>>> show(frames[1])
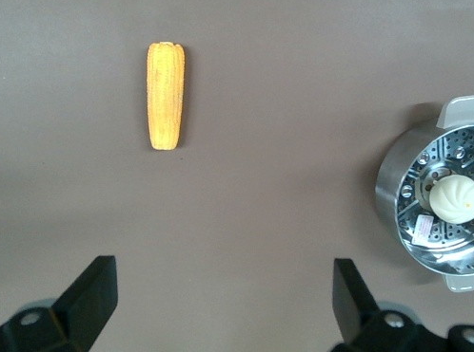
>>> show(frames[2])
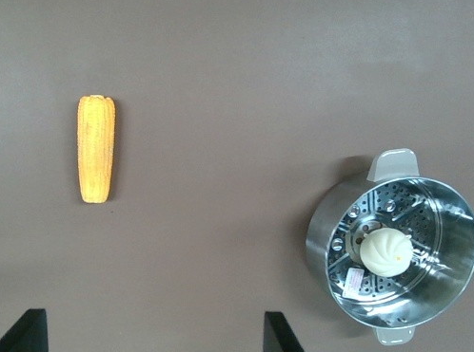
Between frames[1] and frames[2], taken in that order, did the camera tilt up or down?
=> up
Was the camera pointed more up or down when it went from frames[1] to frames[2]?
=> up
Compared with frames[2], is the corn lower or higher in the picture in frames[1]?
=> higher
